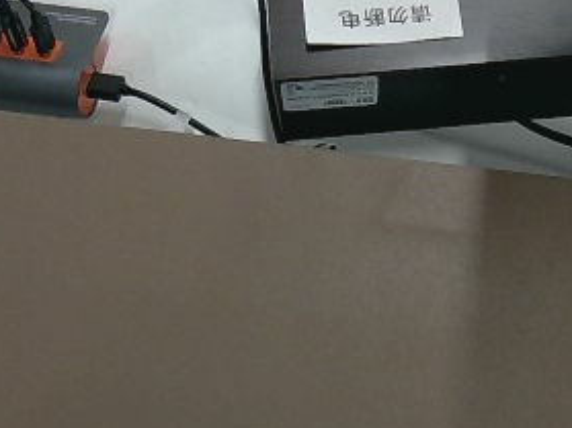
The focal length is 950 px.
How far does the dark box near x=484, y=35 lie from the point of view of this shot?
approximately 48.0 centimetres
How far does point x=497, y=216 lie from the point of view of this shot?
approximately 40.5 centimetres
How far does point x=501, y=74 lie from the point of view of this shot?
approximately 48.4 centimetres
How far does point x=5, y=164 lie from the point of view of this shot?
approximately 43.5 centimetres
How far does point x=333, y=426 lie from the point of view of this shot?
approximately 37.9 centimetres
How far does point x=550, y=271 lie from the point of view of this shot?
approximately 39.4 centimetres
